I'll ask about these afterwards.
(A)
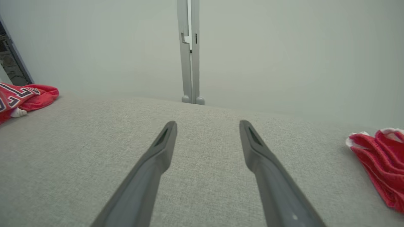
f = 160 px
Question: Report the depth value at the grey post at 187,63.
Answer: ~65.1cm

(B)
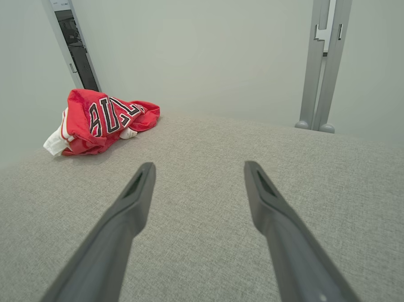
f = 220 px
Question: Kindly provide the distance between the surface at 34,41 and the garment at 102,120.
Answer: ~61.5cm

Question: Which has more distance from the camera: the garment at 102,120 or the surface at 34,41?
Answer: The surface at 34,41

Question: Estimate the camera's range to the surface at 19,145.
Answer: ~73.5cm

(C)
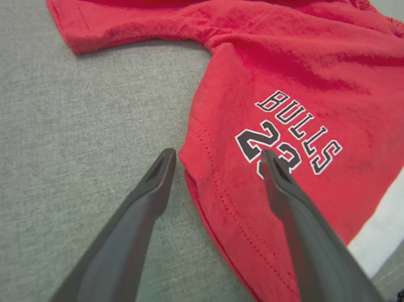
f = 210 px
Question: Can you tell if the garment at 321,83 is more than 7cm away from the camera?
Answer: Yes

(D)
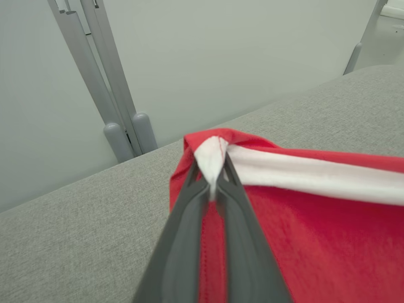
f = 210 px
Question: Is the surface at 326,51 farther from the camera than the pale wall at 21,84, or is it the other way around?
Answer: The surface at 326,51

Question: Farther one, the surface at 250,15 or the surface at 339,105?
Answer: The surface at 250,15

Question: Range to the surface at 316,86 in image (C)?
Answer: ~14.7cm

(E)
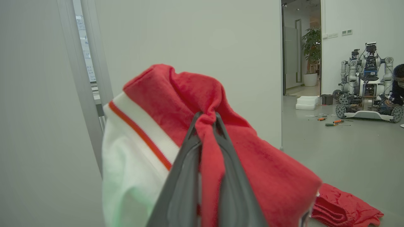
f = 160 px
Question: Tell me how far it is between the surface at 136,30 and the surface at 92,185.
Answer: ~49.8cm

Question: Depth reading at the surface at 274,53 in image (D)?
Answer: ~58.3cm

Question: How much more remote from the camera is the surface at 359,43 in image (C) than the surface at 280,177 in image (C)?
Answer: ~6.4cm

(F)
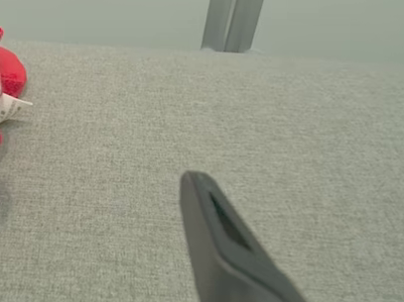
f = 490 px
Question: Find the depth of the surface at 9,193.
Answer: ~23.3cm

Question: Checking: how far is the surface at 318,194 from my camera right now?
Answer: ~28.0cm

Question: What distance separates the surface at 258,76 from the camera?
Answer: ~40.1cm

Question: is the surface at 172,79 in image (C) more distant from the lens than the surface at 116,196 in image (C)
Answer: Yes

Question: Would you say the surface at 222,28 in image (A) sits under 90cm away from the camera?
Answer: Yes

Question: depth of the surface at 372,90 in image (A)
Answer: ~53.9cm

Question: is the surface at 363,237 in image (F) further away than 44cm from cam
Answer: No

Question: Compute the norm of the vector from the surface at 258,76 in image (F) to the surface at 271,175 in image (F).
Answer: ~13.6cm

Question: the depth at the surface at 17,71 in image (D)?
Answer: ~33.6cm

